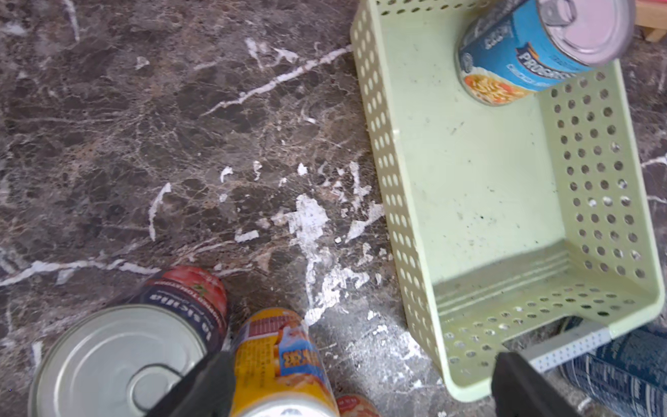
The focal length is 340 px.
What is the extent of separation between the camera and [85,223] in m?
0.268

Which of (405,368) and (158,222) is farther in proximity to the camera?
(405,368)

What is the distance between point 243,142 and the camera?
0.937ft

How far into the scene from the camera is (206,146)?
0.281 meters

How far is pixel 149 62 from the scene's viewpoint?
0.891 ft

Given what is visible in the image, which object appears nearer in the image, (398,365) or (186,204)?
(186,204)

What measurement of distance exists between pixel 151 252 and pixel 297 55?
0.188 metres

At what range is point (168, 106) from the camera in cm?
27.5

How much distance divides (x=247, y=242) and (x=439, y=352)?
164 mm

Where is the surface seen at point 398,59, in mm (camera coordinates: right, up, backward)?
(61, 130, -302)

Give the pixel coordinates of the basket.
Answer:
(380, 125)

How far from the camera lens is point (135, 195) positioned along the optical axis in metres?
0.273

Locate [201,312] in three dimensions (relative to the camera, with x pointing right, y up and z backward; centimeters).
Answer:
(-7.4, -5.4, -20.7)

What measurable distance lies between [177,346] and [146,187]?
0.138 m

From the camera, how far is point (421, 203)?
31.1 centimetres

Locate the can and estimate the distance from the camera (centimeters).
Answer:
(535, 47), 22.1 centimeters

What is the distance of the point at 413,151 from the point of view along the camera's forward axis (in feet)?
1.012

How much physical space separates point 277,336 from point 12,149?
8.89 inches
